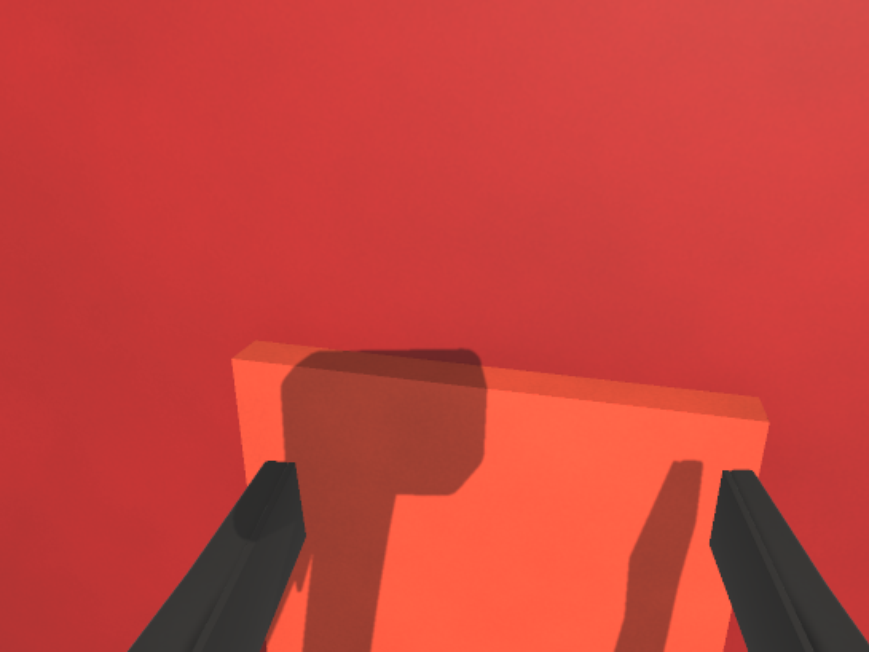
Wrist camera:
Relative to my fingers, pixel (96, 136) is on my left.
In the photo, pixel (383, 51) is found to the left of the gripper.
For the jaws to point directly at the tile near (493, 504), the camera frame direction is down.
